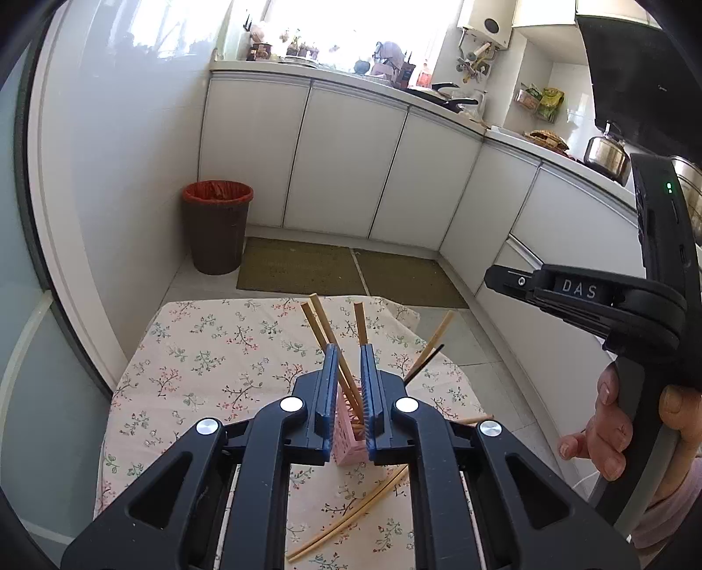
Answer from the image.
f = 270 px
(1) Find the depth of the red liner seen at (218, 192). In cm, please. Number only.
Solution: 91.8
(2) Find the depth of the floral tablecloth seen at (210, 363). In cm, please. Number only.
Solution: 36.9
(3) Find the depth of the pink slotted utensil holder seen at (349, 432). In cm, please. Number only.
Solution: 25.0
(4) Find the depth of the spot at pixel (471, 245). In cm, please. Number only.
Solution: 113.5
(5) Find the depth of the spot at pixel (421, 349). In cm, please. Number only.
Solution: 51.2
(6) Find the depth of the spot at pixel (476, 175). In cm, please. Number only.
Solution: 110.1
